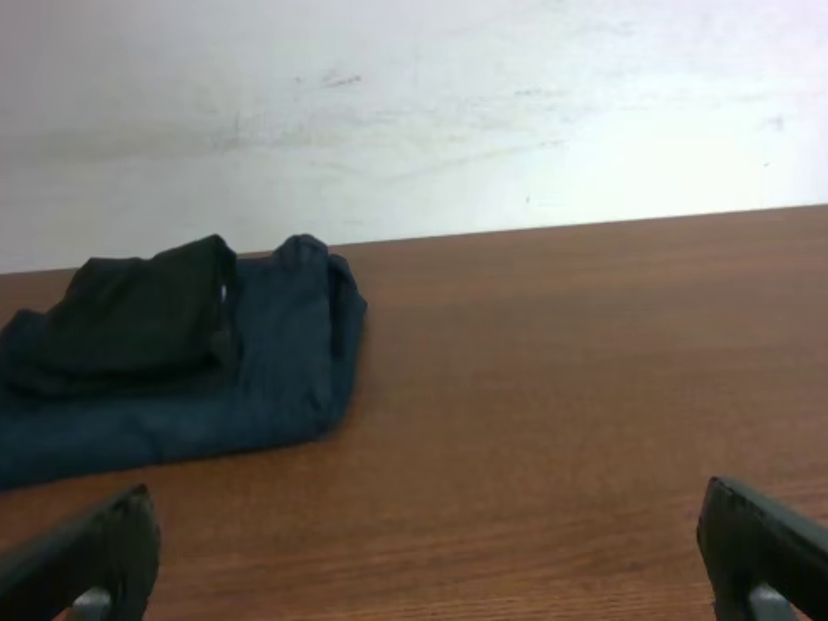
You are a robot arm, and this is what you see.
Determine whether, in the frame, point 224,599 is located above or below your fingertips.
Point 224,599 appears below the fingertips in the frame.

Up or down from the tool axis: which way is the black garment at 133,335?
Shift down.

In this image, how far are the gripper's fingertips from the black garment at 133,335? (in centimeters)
Something like 33.8 cm.

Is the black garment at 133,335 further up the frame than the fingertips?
Yes.

